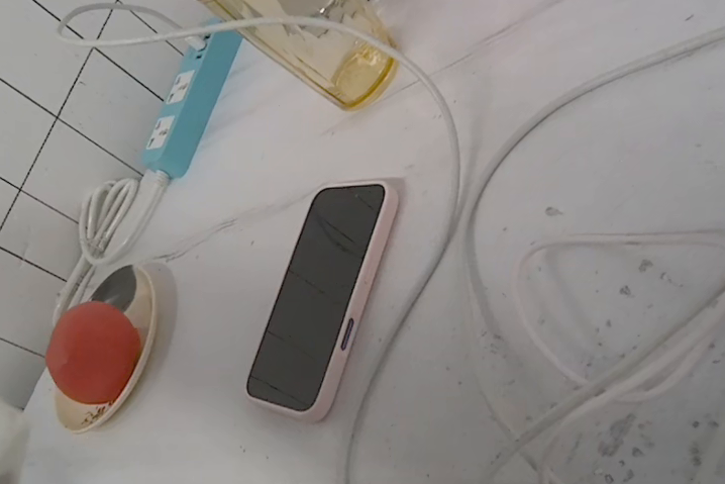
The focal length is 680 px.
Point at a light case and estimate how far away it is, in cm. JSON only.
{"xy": [324, 299], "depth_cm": 43.8}
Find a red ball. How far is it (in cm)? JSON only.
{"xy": [111, 356], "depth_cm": 56.3}
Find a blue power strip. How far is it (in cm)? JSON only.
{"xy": [194, 104], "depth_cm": 68.0}
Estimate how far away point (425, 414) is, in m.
0.360
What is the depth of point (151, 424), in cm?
54.0
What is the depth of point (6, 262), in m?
0.740
